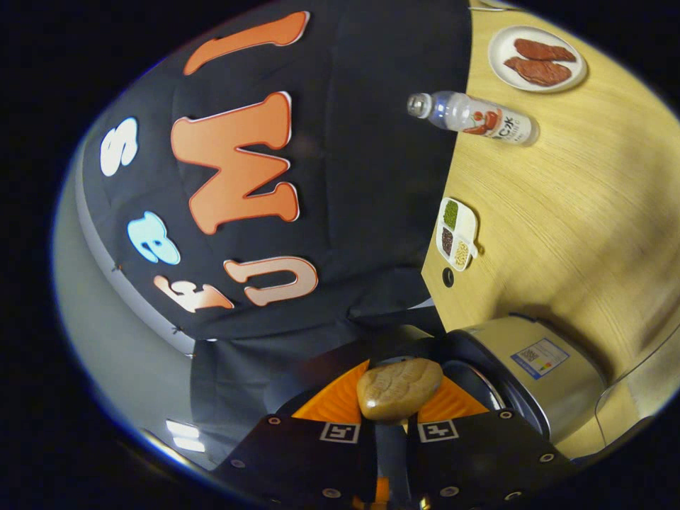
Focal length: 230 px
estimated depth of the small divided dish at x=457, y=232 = 0.48m
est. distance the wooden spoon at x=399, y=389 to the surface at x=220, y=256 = 0.70m
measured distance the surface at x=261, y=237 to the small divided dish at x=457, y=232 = 0.52m
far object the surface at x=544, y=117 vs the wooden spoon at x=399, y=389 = The surface at x=544, y=117
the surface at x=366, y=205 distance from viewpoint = 0.61m
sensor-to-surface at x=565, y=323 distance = 0.18m
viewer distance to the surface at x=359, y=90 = 0.36m
